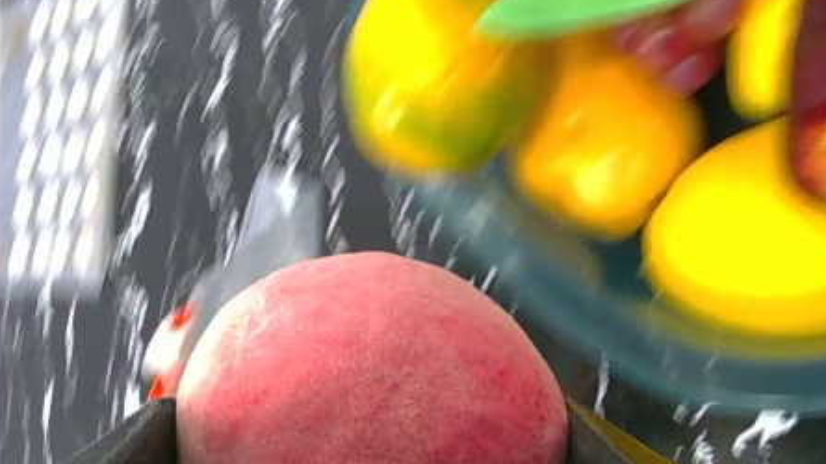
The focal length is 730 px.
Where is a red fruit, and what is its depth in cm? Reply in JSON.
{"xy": [375, 418], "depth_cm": 11.8}
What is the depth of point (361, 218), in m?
0.39
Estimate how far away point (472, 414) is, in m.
0.12
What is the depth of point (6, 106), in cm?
67.2
